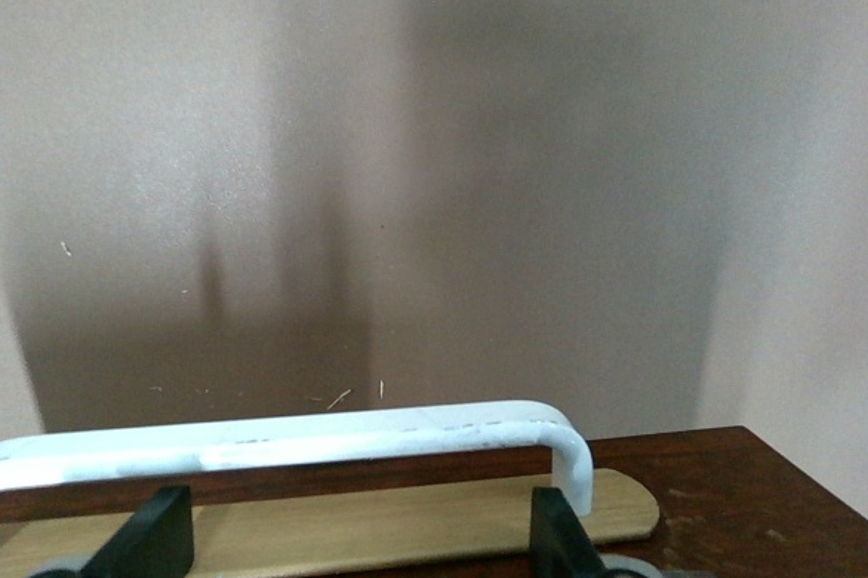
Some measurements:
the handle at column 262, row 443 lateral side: left
